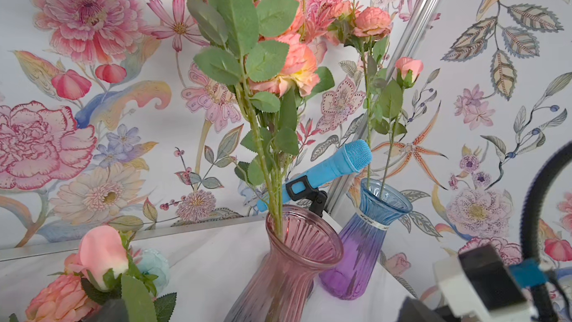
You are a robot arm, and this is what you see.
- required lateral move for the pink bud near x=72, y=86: left
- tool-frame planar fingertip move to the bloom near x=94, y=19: left: 222 millimeters, up: 74 millimeters
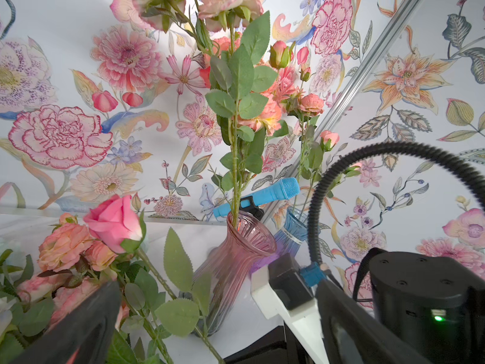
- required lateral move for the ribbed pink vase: right
